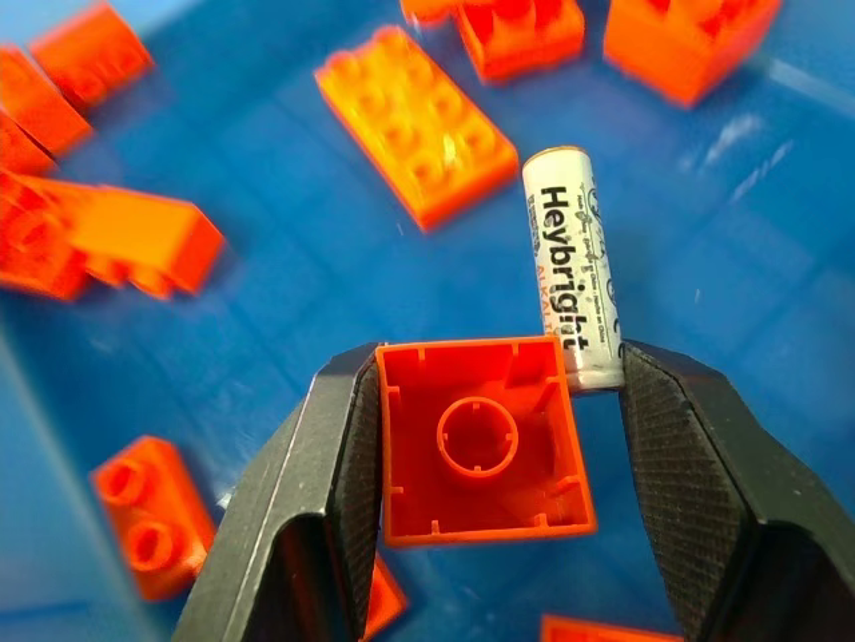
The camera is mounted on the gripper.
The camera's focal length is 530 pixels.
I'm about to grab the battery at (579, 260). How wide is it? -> 1.4 cm wide.
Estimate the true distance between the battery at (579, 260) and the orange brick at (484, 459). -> ~4.4 cm
